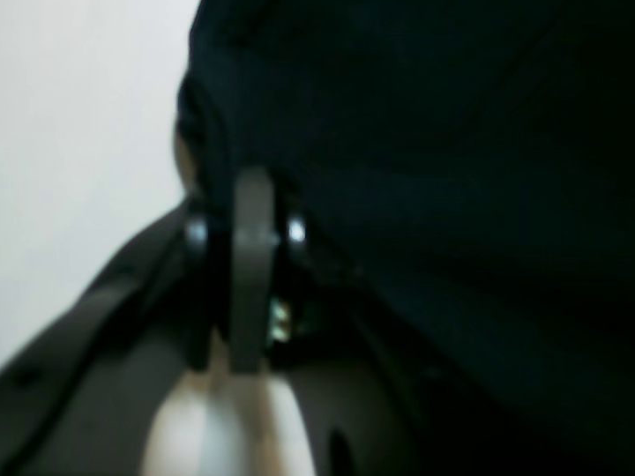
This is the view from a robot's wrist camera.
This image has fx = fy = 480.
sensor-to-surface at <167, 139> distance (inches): 5.4
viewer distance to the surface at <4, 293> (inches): 5.3
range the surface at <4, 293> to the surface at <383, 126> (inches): 4.9
